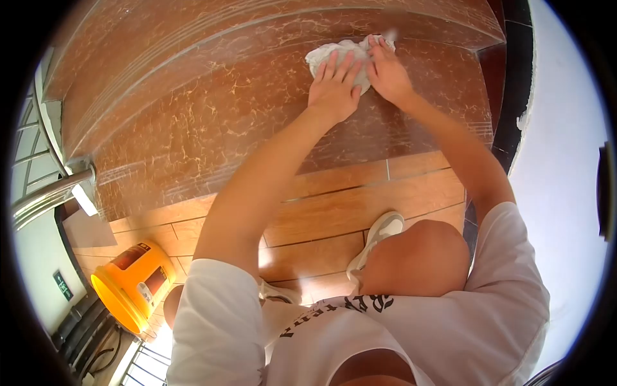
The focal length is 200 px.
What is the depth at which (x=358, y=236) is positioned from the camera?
2.211ft

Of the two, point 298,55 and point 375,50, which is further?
point 298,55

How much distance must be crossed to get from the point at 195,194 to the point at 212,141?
0.152 meters

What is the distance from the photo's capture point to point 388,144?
0.438m

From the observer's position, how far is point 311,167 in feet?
1.499

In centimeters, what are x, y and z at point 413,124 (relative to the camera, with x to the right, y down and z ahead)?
(25.0, -16.6, 42.2)

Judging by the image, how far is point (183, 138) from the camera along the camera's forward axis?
0.424 metres

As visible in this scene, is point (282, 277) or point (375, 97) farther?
point (282, 277)

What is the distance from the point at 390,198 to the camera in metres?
0.644

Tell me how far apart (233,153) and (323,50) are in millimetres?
323

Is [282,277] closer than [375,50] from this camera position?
No

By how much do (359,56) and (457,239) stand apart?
0.419 meters

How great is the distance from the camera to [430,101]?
404 mm

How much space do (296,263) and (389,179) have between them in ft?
1.507

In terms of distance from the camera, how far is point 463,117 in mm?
416

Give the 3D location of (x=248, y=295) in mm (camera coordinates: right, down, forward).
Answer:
(-66, 106, 177)

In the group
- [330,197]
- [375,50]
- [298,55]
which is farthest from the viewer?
[330,197]

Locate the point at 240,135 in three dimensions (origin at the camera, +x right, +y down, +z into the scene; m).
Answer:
(-0.168, -0.133, 0.427)

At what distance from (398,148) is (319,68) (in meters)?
0.266

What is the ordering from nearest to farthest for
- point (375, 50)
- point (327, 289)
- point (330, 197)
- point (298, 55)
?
point (375, 50)
point (298, 55)
point (330, 197)
point (327, 289)

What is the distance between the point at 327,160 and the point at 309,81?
0.190 m

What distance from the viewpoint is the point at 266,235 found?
0.687 m

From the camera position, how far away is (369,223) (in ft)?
2.184
